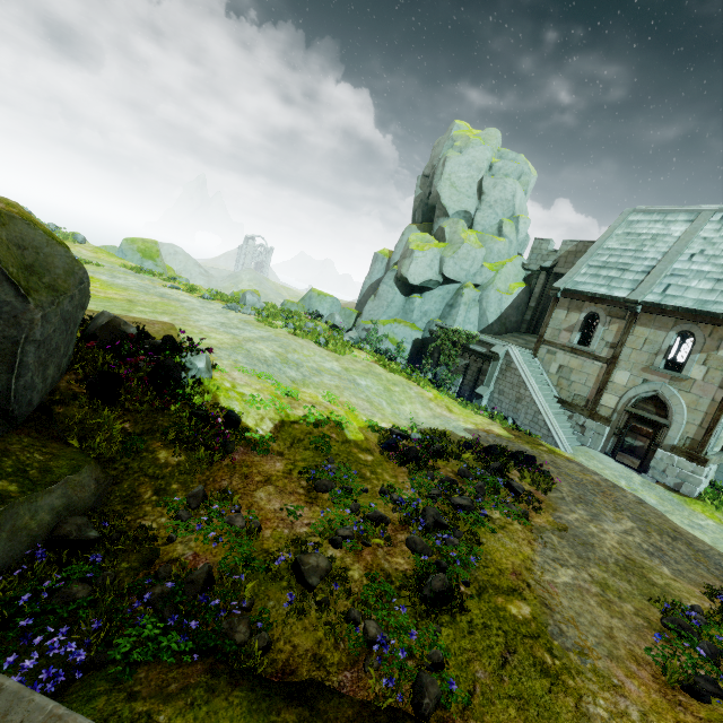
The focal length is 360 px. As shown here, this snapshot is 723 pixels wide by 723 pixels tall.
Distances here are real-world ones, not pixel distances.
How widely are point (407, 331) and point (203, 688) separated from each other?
936 inches

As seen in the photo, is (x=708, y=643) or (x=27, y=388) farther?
(x=708, y=643)

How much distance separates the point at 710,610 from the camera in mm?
7730

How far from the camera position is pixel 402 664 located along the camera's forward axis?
4.78 meters

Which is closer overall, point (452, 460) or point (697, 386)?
point (452, 460)

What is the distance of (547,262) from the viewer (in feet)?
85.0

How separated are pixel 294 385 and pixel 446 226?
19310 mm

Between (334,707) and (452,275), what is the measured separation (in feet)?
81.0

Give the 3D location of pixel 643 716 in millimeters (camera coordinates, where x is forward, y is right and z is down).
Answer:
(5059, 3944, 4972)

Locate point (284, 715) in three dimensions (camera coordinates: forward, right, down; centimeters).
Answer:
(379, -81, 372)

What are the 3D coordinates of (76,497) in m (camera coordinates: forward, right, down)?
(5.70, -4.49, 2.14)

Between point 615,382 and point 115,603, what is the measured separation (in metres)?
20.6

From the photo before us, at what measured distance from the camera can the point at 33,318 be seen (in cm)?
597

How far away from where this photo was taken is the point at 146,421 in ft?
25.0

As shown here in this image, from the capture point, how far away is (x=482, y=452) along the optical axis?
13172 mm

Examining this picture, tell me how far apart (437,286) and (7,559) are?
2530 cm

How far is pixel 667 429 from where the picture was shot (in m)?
15.9

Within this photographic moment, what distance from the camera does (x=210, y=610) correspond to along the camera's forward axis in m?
4.77

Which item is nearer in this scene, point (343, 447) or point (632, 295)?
point (343, 447)

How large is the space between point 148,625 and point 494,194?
30.4 metres

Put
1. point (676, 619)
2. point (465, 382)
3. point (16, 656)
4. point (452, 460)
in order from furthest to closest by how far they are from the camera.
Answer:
point (465, 382), point (452, 460), point (676, 619), point (16, 656)

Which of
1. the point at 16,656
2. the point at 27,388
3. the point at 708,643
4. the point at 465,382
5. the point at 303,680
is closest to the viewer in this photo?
the point at 16,656

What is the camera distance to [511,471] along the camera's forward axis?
12617mm
